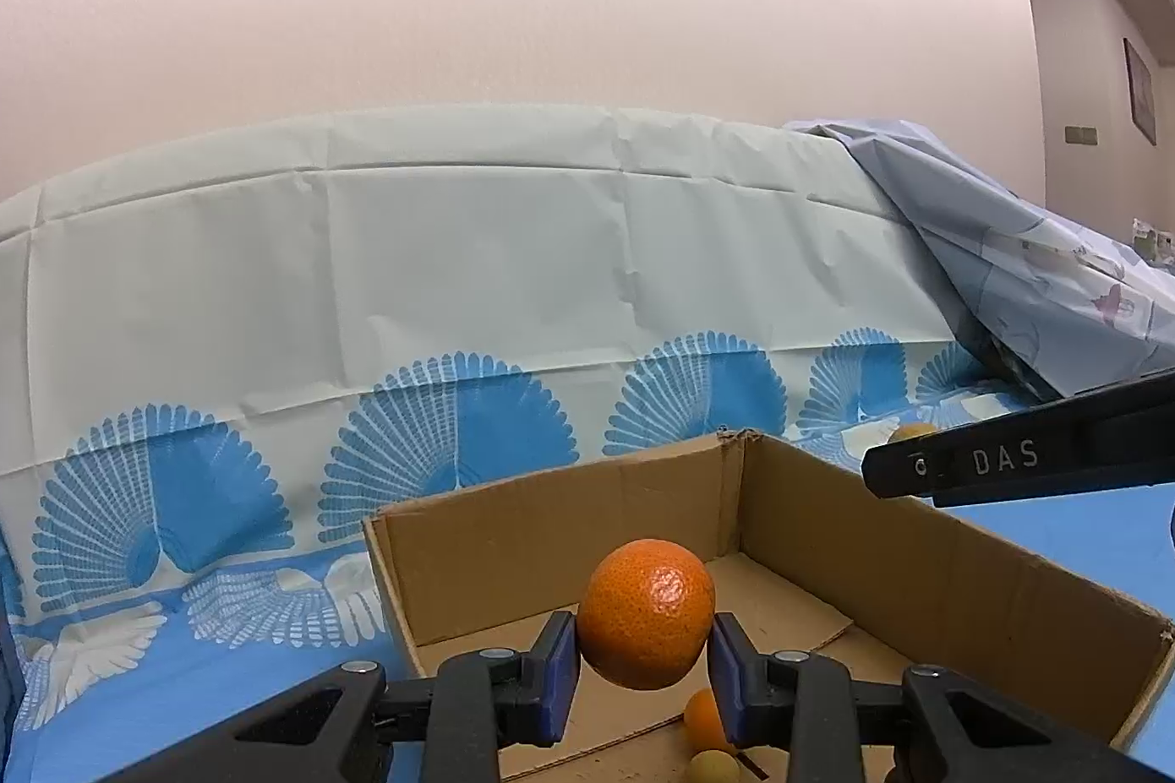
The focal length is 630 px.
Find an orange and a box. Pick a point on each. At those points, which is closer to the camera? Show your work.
Orange: at (647, 606), depth ≈ 14.1 cm
Box: at (849, 575), depth ≈ 40.7 cm
Depths: 14.1 < 40.7
Closer: orange
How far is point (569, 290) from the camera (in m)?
0.638
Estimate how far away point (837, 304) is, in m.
0.850
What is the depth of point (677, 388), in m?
0.720
